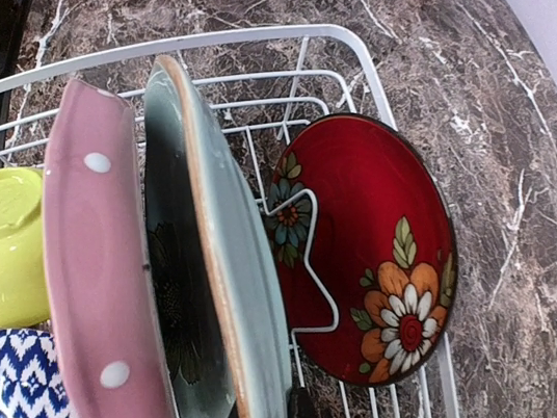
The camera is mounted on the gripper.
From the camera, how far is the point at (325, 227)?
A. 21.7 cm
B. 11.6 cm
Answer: A
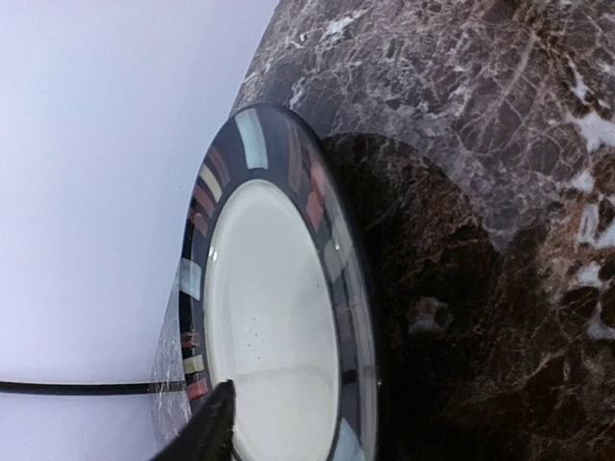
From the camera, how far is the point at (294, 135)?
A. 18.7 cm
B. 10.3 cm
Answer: B
